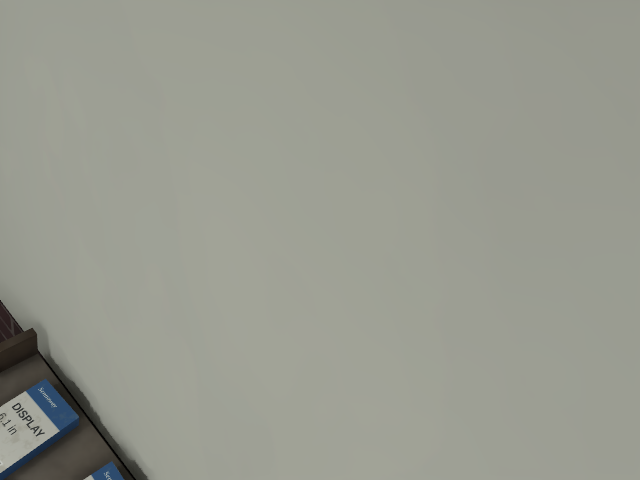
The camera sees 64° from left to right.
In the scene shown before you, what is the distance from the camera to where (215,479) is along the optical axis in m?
0.76

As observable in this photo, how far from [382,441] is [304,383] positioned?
98 millimetres

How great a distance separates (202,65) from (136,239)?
28.0 centimetres

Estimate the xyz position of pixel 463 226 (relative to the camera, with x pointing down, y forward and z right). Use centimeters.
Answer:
(-0.9, 34.6, 9.7)

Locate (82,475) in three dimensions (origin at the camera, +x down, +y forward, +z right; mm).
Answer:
(428, 930, -432)

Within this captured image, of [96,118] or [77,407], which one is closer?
[96,118]

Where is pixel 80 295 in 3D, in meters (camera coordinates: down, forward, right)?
(0.091, 0.840, -0.393)

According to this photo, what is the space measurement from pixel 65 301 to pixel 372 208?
2.341ft

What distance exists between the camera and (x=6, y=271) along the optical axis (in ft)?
3.46

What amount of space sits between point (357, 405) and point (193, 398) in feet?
1.03

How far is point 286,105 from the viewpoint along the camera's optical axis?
407 mm

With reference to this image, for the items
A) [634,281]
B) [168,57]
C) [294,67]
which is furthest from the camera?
[168,57]

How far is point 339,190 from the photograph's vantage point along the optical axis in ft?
1.33

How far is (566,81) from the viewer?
27.5cm

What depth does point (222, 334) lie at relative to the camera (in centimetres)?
59.8

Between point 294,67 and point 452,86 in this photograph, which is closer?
point 452,86

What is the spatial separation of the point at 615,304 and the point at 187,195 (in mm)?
403

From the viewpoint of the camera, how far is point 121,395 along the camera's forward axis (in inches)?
35.02

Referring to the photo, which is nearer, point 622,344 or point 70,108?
point 622,344

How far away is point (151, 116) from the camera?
20.84 inches

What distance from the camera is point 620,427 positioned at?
0.33 m

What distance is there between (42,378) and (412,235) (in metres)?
0.94

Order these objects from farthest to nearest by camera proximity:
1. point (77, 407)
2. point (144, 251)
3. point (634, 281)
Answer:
1. point (77, 407)
2. point (144, 251)
3. point (634, 281)
